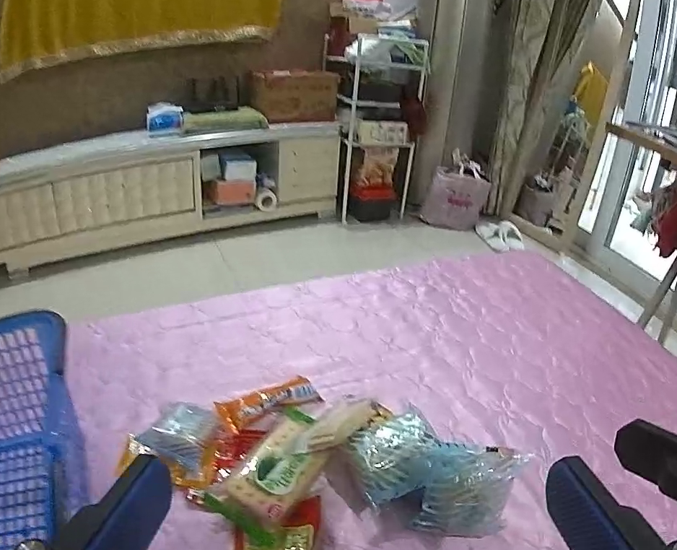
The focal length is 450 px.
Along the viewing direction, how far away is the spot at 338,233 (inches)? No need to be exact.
66 inches.
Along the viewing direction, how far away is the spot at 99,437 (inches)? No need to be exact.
12 inches.
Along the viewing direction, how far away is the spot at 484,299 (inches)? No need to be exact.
20 inches.
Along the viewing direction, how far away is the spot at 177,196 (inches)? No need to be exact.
57 inches.
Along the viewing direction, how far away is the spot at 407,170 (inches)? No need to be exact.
70 inches.
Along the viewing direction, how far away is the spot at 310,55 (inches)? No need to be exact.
69 inches.
